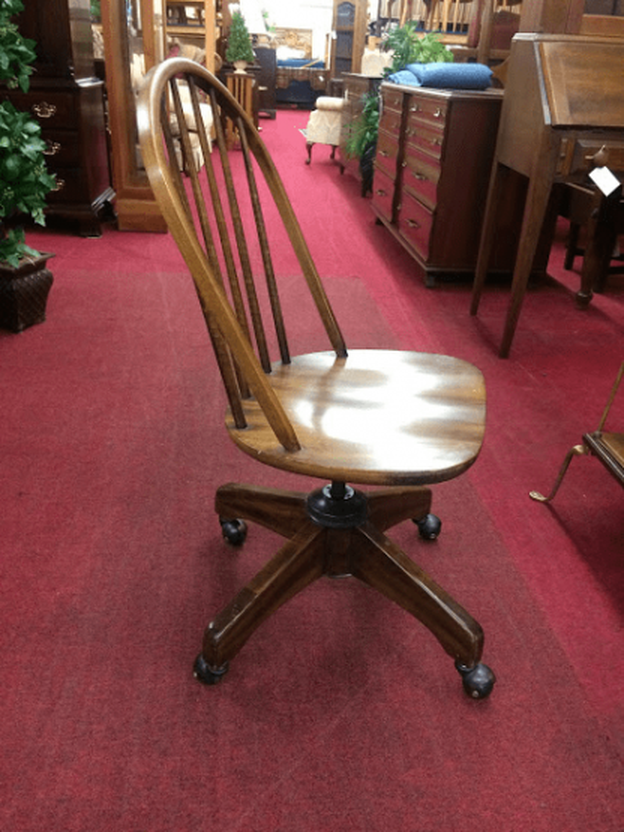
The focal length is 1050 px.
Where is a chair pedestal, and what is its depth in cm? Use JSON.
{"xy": [336, 559], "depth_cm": 181.4}
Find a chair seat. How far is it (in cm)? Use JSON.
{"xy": [374, 418], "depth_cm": 165.6}
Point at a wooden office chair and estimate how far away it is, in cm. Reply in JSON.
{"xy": [309, 401], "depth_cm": 171.5}
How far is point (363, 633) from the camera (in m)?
1.83
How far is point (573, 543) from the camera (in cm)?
210.1
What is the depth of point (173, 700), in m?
1.68
